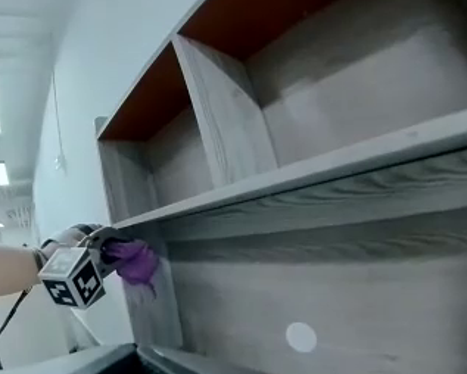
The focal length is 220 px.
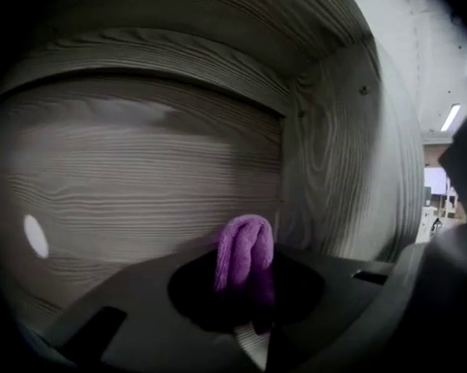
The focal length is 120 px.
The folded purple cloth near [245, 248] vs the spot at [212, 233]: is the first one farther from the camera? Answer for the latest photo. no
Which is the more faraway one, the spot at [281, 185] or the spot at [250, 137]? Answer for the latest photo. the spot at [281, 185]
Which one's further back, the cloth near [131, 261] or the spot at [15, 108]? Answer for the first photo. the spot at [15, 108]
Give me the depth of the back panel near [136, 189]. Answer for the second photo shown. ~79 millimetres
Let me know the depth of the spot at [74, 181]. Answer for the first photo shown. ~1022 millimetres
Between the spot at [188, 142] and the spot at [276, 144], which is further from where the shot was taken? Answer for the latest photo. the spot at [276, 144]
